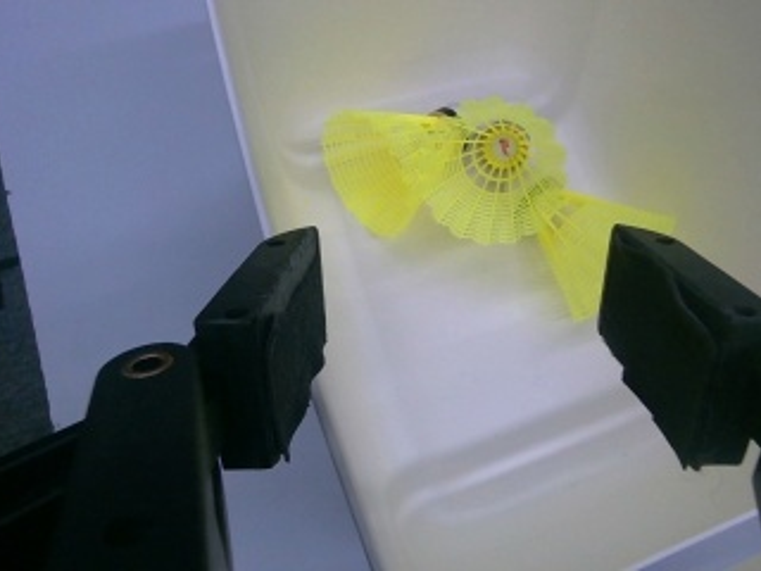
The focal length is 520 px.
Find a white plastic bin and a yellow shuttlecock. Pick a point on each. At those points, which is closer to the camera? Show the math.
White plastic bin: pixel (719, 103), depth ≈ 20.7 cm
Yellow shuttlecock: pixel (495, 158), depth ≈ 27.1 cm
Comparison: 20.7 < 27.1
Answer: white plastic bin
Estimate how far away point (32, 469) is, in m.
0.065
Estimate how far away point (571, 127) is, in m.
0.300
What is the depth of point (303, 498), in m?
0.238
